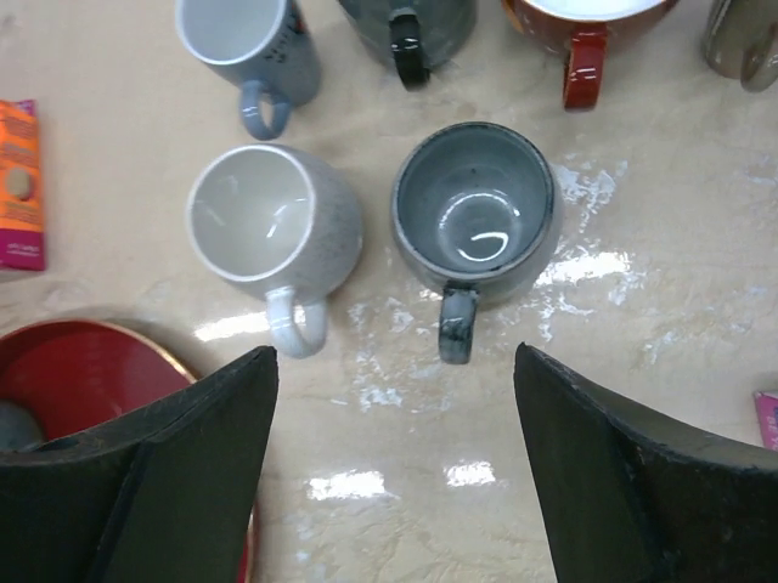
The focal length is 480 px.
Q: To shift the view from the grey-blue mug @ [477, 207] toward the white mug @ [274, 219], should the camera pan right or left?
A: Left.
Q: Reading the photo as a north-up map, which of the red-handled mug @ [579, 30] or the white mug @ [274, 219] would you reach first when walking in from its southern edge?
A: The white mug.
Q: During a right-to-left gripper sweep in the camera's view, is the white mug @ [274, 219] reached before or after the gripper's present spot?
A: After.
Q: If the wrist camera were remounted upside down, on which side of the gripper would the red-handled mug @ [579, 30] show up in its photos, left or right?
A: Left.
